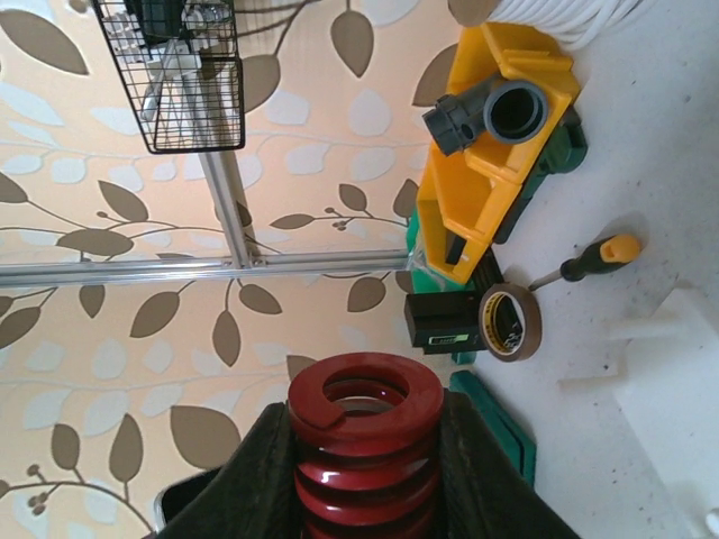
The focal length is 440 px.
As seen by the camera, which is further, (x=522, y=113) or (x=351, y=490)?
(x=522, y=113)

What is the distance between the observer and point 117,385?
761 millimetres

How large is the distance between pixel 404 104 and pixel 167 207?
422 mm

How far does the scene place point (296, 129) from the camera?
2.018ft

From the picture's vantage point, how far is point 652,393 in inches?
13.10

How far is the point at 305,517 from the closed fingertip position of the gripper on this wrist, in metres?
0.022

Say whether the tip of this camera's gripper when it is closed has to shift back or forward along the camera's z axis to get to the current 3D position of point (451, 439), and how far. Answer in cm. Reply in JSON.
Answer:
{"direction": "back", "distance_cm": 2.0}

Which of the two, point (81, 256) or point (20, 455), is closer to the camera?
point (20, 455)

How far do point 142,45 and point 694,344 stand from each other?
510 millimetres

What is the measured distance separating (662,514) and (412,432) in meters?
0.386

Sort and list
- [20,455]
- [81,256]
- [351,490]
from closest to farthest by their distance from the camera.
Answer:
[351,490] → [20,455] → [81,256]

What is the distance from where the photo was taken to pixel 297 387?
91 mm

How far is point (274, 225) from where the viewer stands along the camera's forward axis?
79.6cm

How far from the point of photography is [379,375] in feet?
0.326

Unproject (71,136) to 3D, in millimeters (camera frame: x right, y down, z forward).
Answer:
(-387, -178, 586)

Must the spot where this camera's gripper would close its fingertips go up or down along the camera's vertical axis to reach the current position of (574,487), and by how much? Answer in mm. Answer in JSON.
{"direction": "down", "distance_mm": 199}

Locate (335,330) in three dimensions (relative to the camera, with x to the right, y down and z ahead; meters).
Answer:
(-0.040, 0.121, 0.843)

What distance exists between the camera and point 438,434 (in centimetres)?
8.4

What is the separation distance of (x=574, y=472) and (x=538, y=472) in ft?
0.279

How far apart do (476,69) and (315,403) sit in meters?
0.541

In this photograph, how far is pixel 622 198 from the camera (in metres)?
0.367

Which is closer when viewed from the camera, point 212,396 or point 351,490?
point 351,490

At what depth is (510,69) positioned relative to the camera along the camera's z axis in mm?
407

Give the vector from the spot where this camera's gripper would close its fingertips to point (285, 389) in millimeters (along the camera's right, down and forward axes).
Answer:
(-127, 184, 684)

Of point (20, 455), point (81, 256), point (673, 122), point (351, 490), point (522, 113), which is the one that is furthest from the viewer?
point (81, 256)

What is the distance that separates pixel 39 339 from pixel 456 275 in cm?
75.2

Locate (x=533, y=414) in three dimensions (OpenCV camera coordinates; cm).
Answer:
(22.0, 18.3, 54.1)
